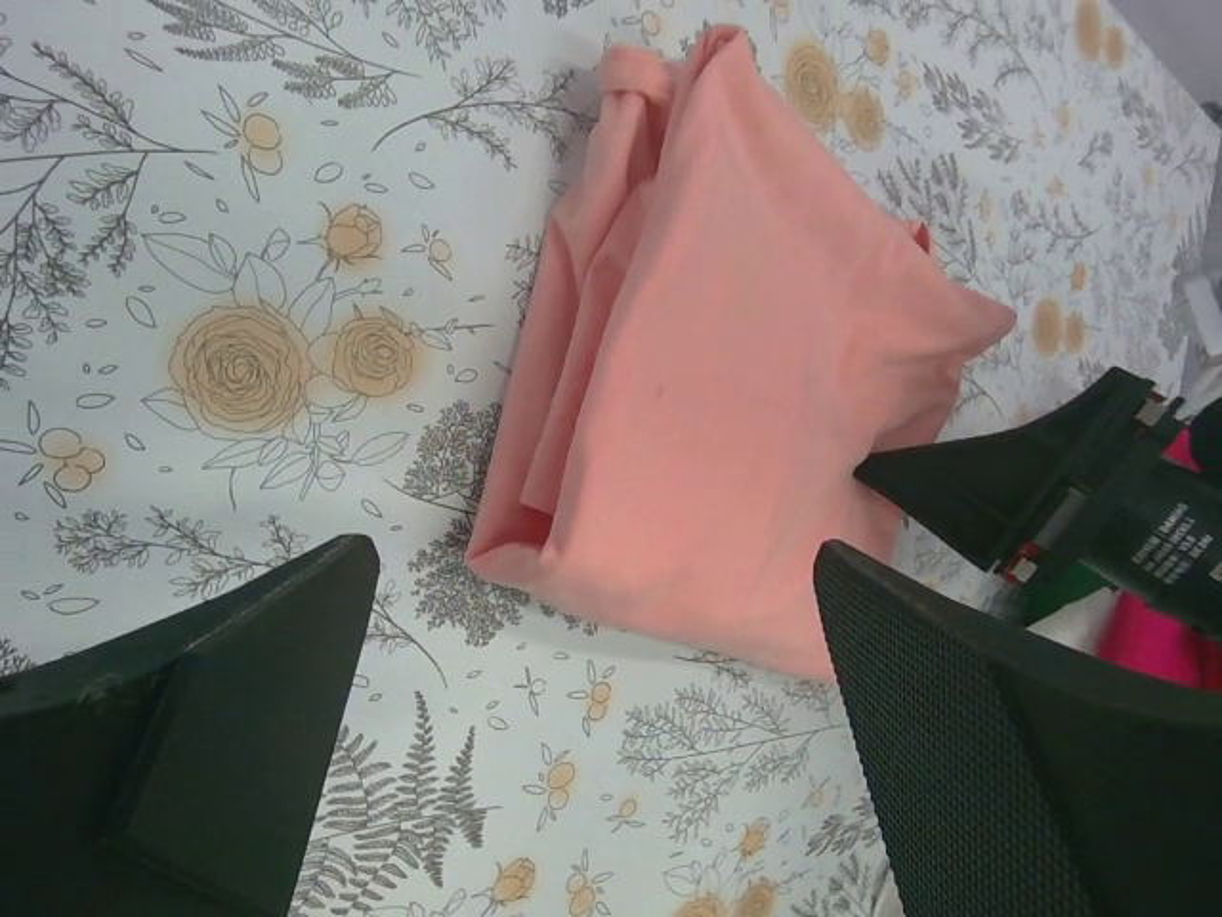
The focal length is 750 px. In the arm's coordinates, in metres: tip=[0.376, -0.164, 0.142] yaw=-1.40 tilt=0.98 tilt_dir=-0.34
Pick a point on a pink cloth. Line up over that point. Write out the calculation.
Pink cloth: at (739, 329)
Spot straight below the gripper: (371, 499)
Gap right in the picture ≈ 0.126 m
Gap up in the picture ≈ 0.061 m
Picture right, in the arm's axes = (cos(yaw), sin(yaw)) = (cos(-1.40), sin(-1.40)) = (0.170, -0.985)
Picture up, in the arm's axes = (-sin(yaw), cos(yaw)) = (0.985, 0.170)
Move = gap right · picture right + gap up · picture up = 0.126 · (0.170, -0.985) + 0.061 · (0.985, 0.170) = (0.082, -0.114) m
Goal = tip + move = (0.376, -0.164) + (0.082, -0.114) = (0.458, -0.278) m
Distance to move = √(0.082² + (-0.114)²) = 0.140 m
Already lined up (within 0.02 m)? 0.140 ≥ 0.02, so no
